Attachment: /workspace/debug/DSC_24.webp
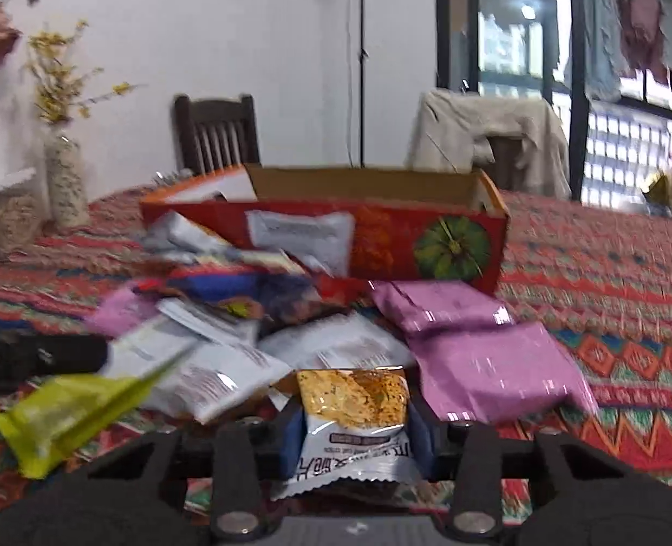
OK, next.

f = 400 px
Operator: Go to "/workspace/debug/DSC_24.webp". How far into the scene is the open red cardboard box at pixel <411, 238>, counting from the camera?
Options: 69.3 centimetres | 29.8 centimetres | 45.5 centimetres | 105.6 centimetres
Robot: 29.8 centimetres
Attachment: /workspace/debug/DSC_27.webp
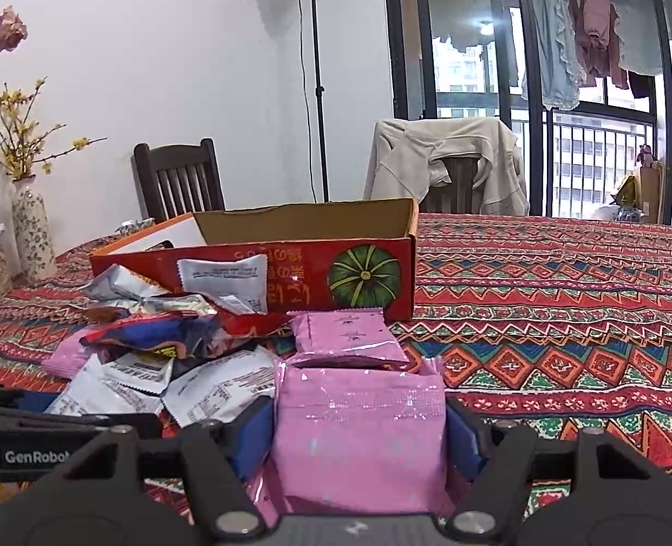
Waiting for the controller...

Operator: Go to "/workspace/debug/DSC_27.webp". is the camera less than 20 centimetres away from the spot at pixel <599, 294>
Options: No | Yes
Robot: No
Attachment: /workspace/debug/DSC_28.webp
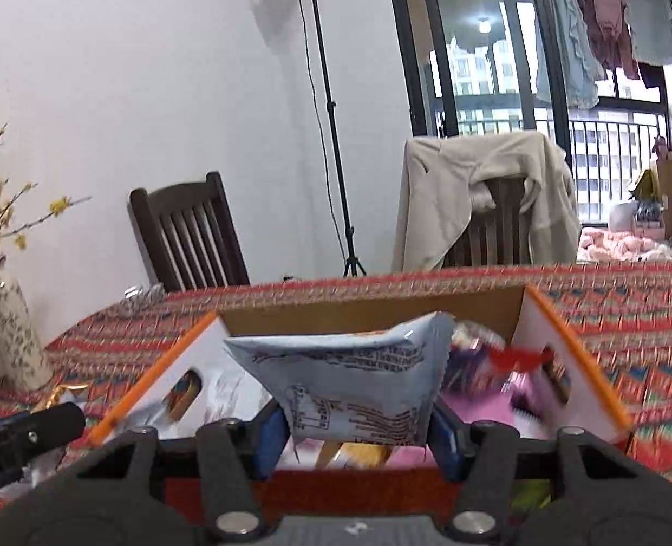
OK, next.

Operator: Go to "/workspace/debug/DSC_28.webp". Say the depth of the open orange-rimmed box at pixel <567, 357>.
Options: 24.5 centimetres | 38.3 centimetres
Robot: 24.5 centimetres
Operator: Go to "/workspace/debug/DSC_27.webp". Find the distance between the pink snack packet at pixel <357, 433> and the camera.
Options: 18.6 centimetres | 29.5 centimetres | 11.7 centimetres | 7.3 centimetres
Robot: 11.7 centimetres
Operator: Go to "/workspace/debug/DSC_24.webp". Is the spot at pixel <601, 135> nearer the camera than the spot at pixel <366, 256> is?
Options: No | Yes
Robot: No
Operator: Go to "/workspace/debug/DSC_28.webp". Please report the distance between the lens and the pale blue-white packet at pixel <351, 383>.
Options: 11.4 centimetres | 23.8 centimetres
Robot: 11.4 centimetres
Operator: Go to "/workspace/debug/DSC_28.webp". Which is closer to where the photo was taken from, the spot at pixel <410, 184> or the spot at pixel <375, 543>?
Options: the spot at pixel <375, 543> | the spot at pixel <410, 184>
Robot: the spot at pixel <375, 543>
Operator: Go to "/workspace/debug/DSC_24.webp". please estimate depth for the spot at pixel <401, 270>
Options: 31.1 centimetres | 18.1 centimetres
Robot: 31.1 centimetres
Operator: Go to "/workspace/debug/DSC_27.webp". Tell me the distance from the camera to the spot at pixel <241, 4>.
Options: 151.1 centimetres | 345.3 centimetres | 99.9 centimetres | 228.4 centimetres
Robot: 151.1 centimetres
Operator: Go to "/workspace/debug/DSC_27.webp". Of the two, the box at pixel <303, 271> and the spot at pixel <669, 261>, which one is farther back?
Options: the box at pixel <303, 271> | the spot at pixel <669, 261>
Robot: the spot at pixel <669, 261>
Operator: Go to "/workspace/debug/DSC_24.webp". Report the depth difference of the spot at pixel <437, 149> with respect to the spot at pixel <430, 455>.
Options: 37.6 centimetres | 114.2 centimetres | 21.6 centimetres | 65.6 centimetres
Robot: 114.2 centimetres
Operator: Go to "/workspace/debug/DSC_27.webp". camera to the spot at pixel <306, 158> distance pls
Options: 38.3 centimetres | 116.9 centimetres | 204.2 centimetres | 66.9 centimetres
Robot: 204.2 centimetres
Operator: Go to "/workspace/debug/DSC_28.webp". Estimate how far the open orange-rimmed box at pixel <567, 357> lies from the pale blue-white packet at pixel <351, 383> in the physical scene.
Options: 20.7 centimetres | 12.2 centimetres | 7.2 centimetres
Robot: 20.7 centimetres
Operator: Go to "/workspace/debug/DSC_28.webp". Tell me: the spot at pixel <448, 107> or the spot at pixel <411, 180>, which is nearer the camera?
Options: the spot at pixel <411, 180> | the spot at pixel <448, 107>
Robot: the spot at pixel <411, 180>
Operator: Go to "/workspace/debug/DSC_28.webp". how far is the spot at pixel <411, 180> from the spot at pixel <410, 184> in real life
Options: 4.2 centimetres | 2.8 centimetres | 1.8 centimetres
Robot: 1.8 centimetres
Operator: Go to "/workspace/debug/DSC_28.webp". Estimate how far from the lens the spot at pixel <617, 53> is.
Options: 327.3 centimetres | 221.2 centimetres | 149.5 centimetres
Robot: 221.2 centimetres
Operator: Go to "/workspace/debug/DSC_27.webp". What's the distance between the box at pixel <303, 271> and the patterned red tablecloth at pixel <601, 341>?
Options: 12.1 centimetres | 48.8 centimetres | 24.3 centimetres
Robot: 24.3 centimetres
